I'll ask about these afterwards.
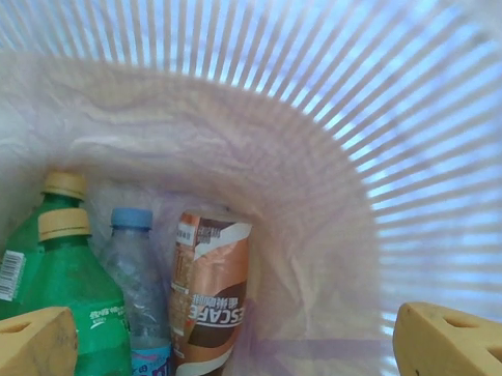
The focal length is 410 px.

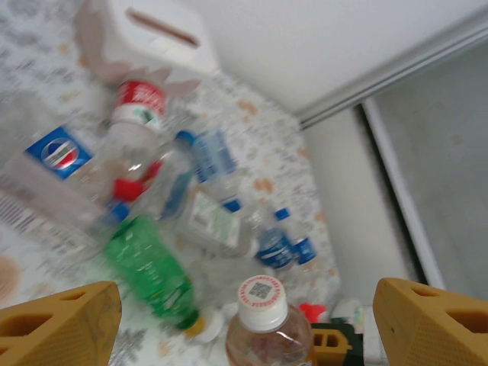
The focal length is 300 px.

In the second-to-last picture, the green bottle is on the left.
